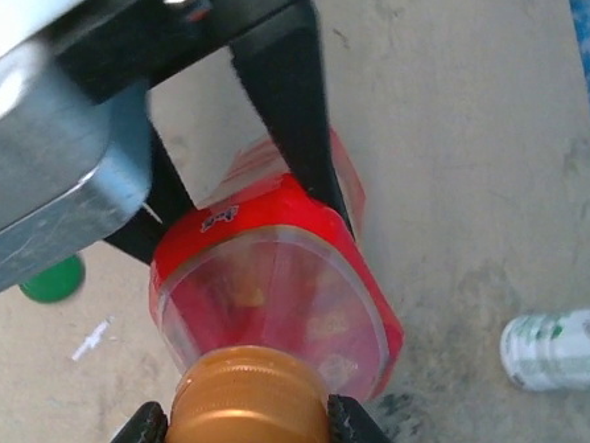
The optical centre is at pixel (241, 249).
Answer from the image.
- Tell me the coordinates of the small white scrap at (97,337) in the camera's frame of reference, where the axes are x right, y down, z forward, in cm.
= (-9.7, 5.9, 34.5)
